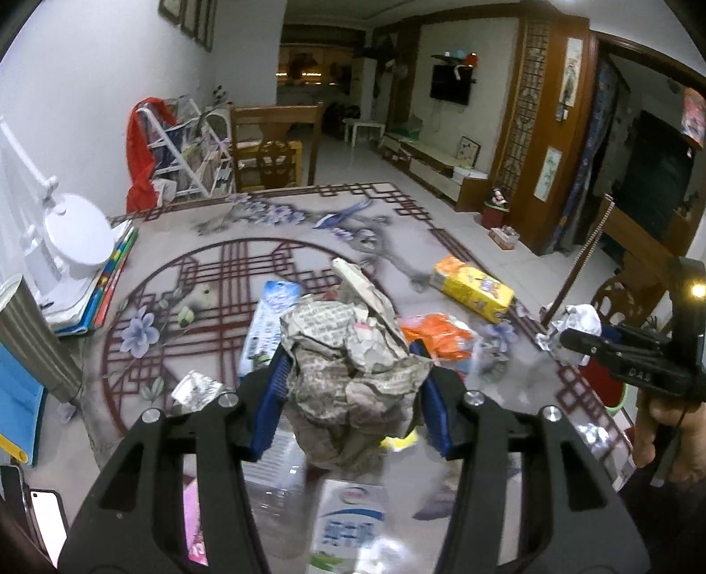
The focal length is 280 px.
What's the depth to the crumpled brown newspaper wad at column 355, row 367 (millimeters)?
The camera is 99 millimeters from the crumpled brown newspaper wad at column 355, row 367.
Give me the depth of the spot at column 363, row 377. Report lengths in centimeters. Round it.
10 centimeters, roughly.
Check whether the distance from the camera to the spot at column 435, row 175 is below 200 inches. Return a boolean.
True
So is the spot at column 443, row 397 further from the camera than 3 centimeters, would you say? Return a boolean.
True
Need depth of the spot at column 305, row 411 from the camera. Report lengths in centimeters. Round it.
9 centimeters.
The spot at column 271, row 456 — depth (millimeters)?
174 millimeters.
